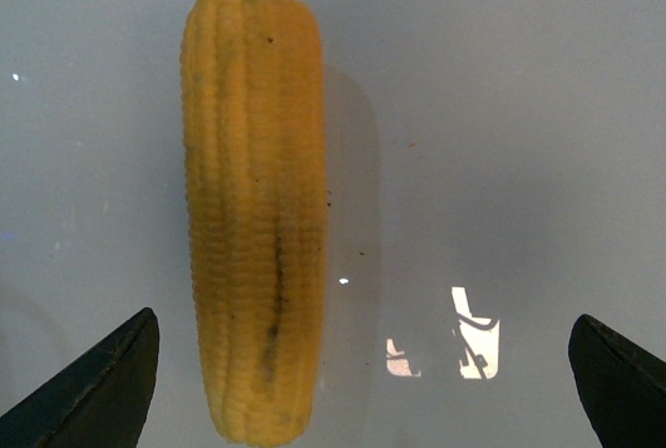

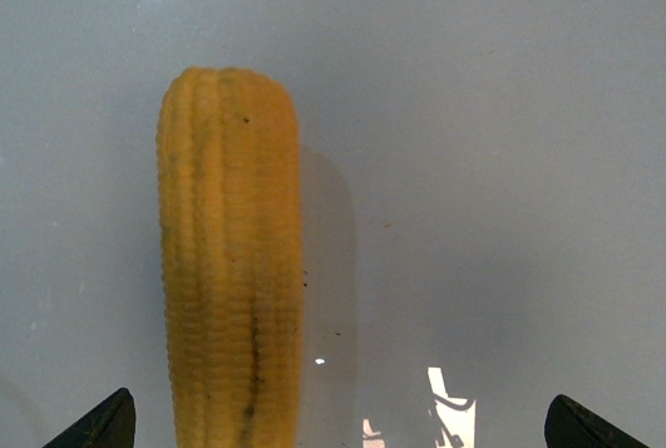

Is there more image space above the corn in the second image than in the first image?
yes
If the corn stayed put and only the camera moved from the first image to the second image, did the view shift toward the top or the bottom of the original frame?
the top
